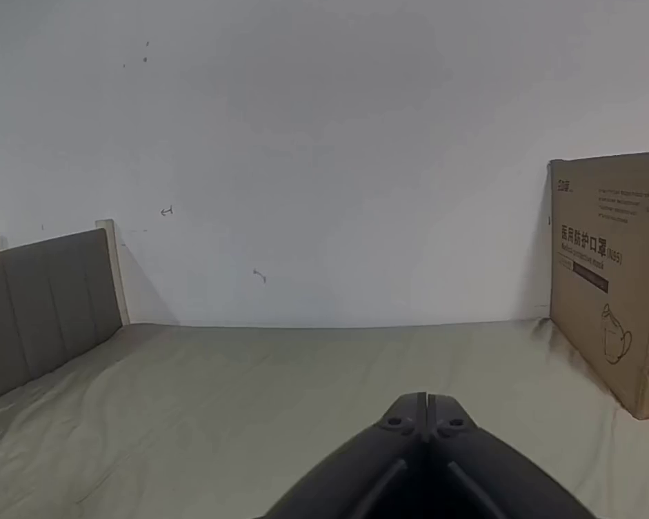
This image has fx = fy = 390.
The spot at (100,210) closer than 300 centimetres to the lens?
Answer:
Yes.
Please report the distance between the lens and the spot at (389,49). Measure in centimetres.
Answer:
Measured from the camera, the spot at (389,49) is 106 centimetres away.
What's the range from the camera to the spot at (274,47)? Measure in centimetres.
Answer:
Relative to the camera, the spot at (274,47) sits at a depth of 113 centimetres.
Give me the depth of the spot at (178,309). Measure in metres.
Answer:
In this image, the depth of the spot at (178,309) is roughly 1.39 metres.
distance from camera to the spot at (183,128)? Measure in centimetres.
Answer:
The camera sees the spot at (183,128) at a depth of 126 centimetres.
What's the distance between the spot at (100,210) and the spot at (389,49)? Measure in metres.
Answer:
From the spot at (100,210) to the spot at (389,49) it is 1.20 metres.
